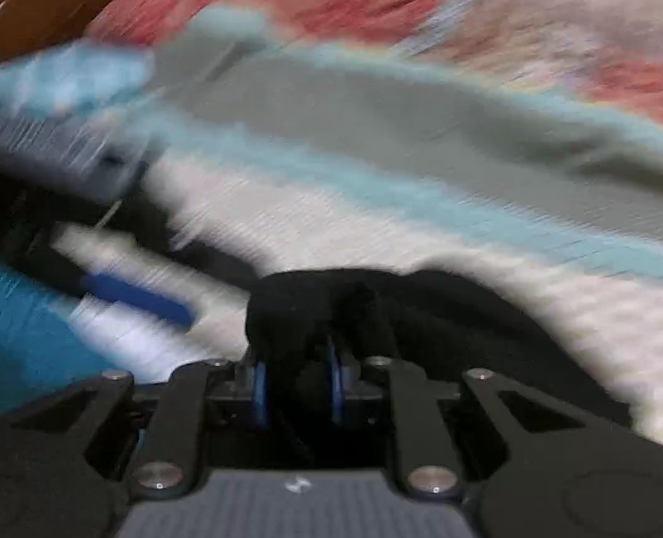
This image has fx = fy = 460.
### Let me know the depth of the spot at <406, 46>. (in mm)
911 mm

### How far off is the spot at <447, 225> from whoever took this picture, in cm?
48.2 cm

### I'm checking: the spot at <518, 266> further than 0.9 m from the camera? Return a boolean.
False

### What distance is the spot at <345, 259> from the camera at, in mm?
427 mm

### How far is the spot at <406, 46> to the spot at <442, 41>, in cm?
8.6 cm

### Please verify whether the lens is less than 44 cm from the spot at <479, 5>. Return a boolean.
False

